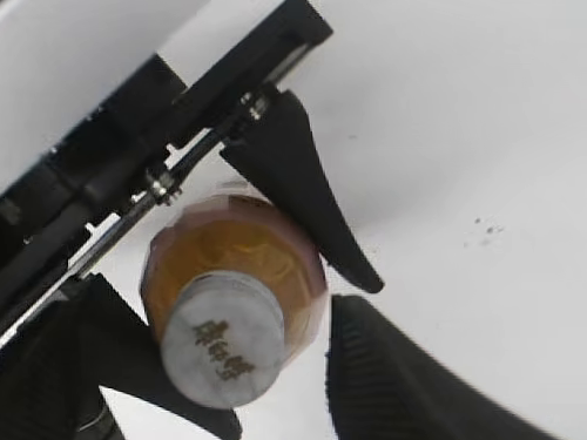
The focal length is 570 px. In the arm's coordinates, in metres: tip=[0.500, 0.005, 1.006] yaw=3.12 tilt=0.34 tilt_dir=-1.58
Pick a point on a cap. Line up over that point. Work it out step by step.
Cap: pixel (223, 352)
Going straight down, the gripper lands at: (207, 322)
Gap right in the picture ≈ 0.004 m
Gap up in the picture ≈ -0.007 m
Picture right, in the arm's axes = (cos(yaw), sin(yaw)) = (cos(3.12), sin(3.12)) = (-1.000, 0.022)
Picture up, in the arm's axes = (-sin(yaw), cos(yaw)) = (-0.022, -1.000)
Move = gap right * picture right + gap up * picture up = 0.004 * (-1.000, 0.022) + (-0.007) * (-0.022, -1.000) = (-0.004, 0.007) m
Target = tip + move = (0.500, 0.005) + (-0.004, 0.007) = (0.496, 0.012) m
Distance to move = sqrt((-0.004)^2 + 0.007^2) = 0.008 m
Lined up before the move (within 0.02 m)? 0.008 < 0.02, so yes
